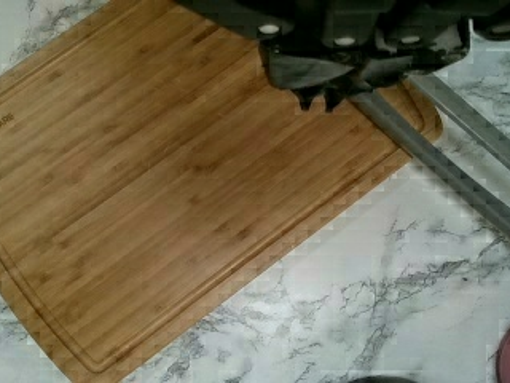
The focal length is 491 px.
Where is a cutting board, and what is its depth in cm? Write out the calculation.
Position in the image: (150, 192)
Edge pixels: (61, 37), (247, 282)
Size in the image = √((247 − 61)² + (282 − 37)²) = 308 px
Actual size ≈ 29.8 cm
Distance from the camera = focal length × actual size ÷ size in the image = 491 × 29.8 ÷ 308 = 47.5 cm
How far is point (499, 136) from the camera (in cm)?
46.3
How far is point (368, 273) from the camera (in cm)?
44.4
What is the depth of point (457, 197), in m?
0.454
